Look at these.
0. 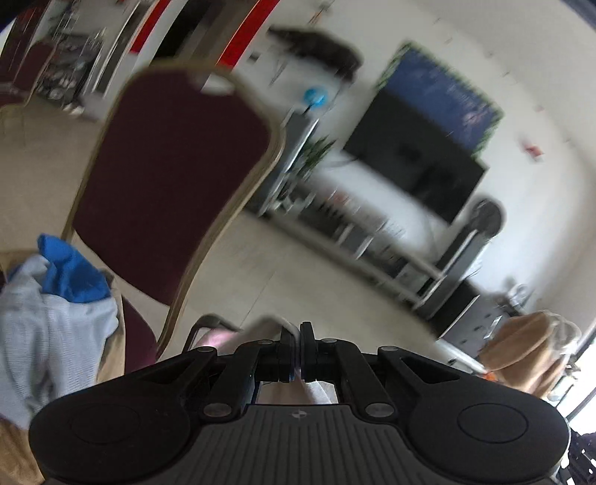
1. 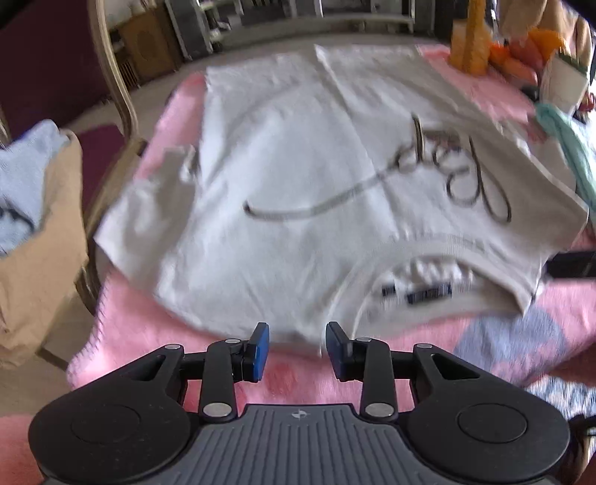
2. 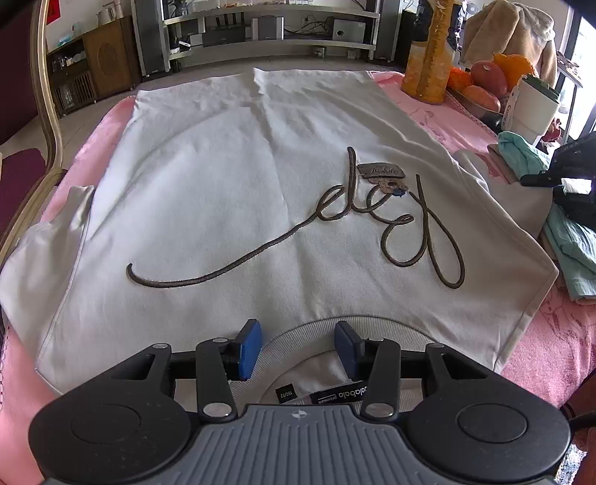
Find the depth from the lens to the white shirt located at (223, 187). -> 0.8 feet.
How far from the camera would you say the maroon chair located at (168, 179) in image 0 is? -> 1.5 feet.
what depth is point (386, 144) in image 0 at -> 7.3 feet.
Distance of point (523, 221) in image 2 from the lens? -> 0.8 feet.
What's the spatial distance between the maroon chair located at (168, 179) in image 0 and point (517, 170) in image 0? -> 10.2 feet.
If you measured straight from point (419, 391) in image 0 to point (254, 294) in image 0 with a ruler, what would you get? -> 7.1 feet.
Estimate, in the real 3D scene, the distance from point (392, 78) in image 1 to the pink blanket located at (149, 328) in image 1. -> 1.7 feet.
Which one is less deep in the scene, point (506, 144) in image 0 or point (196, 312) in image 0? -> Point (196, 312) in image 0.
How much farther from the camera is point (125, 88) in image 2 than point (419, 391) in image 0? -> 4.5 feet.
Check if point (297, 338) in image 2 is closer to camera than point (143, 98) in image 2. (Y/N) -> Y.
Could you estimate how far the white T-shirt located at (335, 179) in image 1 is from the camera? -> 0.9 feet.
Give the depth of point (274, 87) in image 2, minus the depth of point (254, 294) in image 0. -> -5.8 feet.
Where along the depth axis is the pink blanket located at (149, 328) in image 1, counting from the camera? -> 0.7 feet.
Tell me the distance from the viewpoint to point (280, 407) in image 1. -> 0.2 feet.
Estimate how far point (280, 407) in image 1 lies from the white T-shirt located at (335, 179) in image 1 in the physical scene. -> 0.8 feet.
